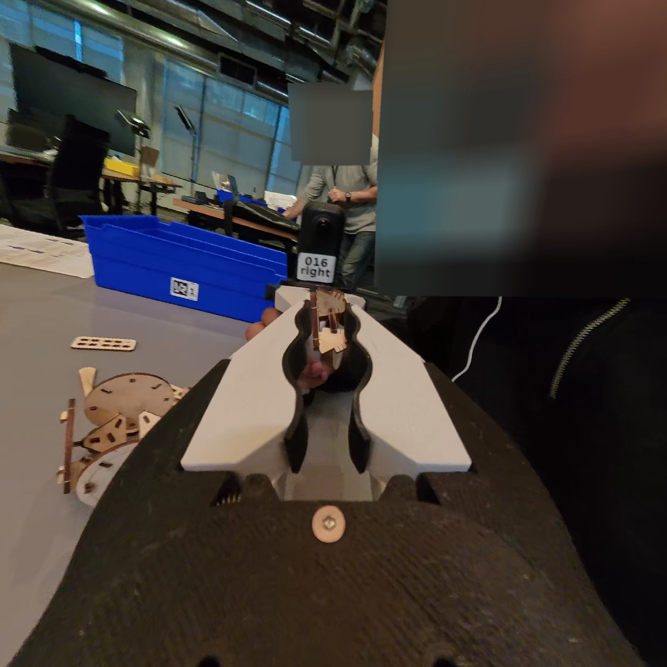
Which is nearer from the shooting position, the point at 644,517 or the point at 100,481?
the point at 100,481

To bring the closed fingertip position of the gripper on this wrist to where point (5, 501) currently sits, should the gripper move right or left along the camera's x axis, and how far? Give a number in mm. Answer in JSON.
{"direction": "left", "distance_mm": 190}

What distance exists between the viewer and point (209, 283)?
0.448 metres

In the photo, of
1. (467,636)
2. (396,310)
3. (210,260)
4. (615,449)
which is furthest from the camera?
(396,310)

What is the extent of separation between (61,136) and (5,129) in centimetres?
524.9

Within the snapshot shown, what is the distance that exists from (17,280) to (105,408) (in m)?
0.363

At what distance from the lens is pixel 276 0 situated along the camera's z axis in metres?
3.225

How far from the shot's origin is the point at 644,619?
174 mm

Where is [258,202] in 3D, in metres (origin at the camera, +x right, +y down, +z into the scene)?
(-0.638, -1.125, 2.394)

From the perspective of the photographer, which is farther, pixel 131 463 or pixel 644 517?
pixel 644 517

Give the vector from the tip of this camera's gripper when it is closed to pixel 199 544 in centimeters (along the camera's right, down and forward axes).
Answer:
(-2.3, 5.0, -10.5)

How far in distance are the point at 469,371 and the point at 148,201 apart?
5837mm

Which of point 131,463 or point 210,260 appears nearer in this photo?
point 131,463

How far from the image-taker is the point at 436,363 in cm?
40.0

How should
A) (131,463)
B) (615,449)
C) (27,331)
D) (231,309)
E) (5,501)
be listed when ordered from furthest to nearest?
(231,309)
(27,331)
(615,449)
(5,501)
(131,463)

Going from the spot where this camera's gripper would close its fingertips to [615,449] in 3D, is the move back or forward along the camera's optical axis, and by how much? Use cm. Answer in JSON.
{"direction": "forward", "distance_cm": 4.3}

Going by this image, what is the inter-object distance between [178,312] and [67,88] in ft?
20.463

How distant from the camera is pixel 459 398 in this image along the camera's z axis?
0.267ft

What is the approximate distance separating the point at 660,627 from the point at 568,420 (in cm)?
12.1

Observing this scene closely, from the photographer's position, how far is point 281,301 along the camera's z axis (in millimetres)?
196

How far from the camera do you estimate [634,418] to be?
0.190 m

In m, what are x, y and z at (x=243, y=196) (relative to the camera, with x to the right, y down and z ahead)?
(-0.734, -1.113, 2.279)

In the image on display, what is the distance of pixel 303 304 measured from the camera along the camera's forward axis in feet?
0.424

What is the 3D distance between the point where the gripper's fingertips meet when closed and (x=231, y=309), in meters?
0.363

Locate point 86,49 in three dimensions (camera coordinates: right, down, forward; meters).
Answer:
(-4.089, -4.700, 4.636)

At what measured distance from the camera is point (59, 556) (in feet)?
0.484

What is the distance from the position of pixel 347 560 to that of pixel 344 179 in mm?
2312
